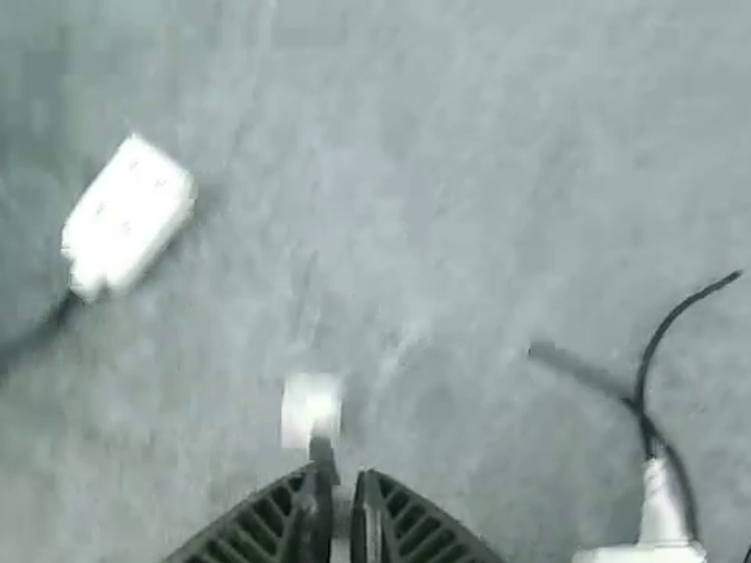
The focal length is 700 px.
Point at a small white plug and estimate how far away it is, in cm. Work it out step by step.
Position in the image: (137, 202)
Edge pixels: (73, 288), (171, 158)
Size in the image = sqrt((171 - 73)**2 + (288 - 158)**2) = 163 px
True size ~ 6.7 cm
Distance from the camera = focal length * true size / size in the image = 700 * 6.7 / 163 = 28.8 cm
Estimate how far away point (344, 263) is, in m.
0.32
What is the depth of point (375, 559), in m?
0.12
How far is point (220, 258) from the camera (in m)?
0.31
